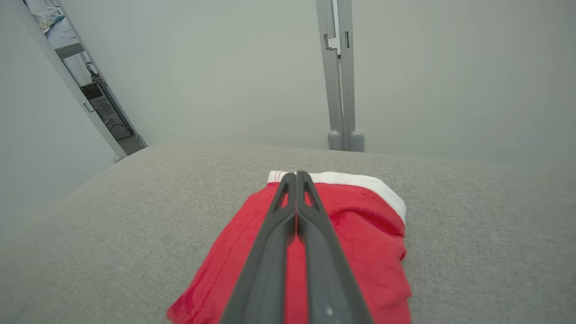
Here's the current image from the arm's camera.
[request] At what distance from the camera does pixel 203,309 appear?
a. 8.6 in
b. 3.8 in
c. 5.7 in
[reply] c. 5.7 in
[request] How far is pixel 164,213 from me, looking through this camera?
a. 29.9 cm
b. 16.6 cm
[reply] a. 29.9 cm
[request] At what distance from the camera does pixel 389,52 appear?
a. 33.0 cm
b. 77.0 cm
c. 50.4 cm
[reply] c. 50.4 cm
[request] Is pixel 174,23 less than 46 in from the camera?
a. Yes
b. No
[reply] a. Yes
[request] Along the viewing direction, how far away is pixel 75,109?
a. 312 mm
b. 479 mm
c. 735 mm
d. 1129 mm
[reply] c. 735 mm
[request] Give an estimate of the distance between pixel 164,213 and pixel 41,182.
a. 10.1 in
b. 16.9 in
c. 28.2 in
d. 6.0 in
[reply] c. 28.2 in
